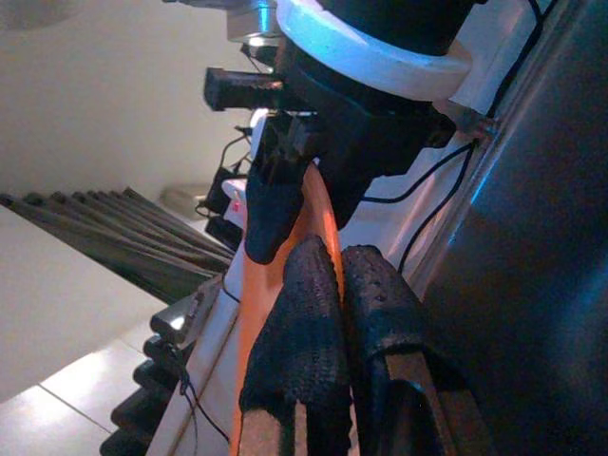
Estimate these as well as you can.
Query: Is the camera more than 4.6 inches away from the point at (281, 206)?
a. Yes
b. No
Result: a. Yes
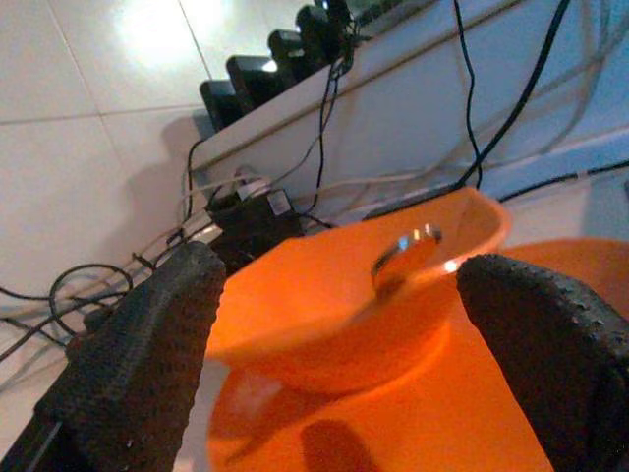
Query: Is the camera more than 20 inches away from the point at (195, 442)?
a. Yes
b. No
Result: b. No
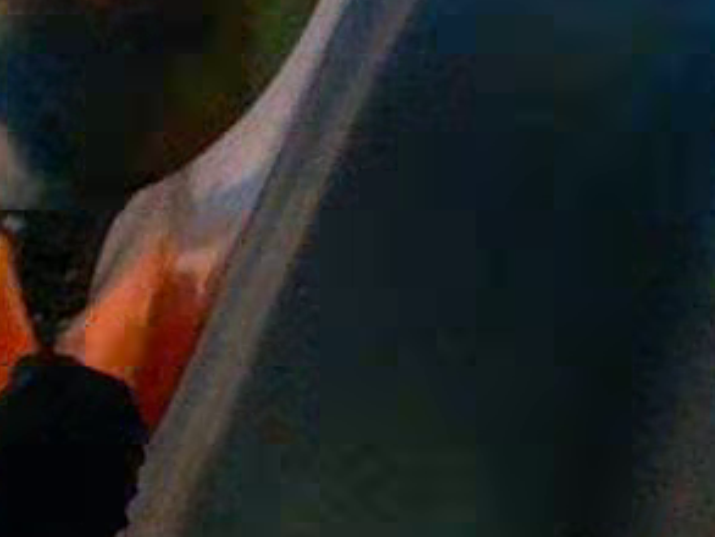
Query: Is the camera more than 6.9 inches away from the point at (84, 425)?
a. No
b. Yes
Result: a. No
